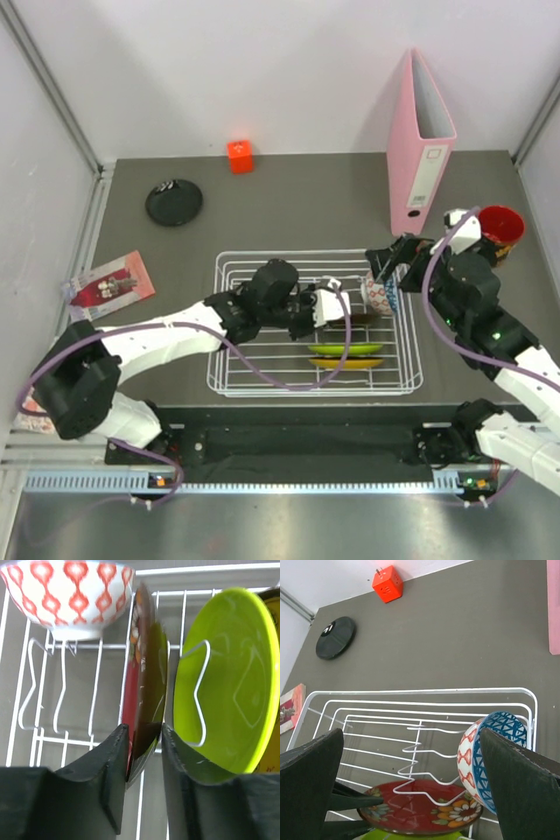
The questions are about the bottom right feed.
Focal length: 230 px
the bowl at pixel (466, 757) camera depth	241 millimeters
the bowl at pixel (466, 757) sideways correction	56 millimeters to the right
